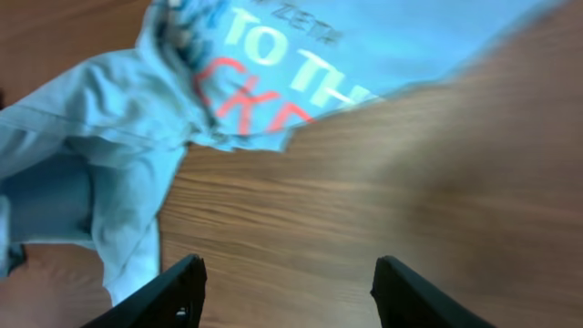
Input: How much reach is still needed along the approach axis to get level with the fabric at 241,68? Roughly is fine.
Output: 9 inches
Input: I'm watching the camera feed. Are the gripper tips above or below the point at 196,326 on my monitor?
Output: above
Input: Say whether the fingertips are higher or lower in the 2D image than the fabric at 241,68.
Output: lower
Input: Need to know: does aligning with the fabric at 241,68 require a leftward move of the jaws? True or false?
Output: true
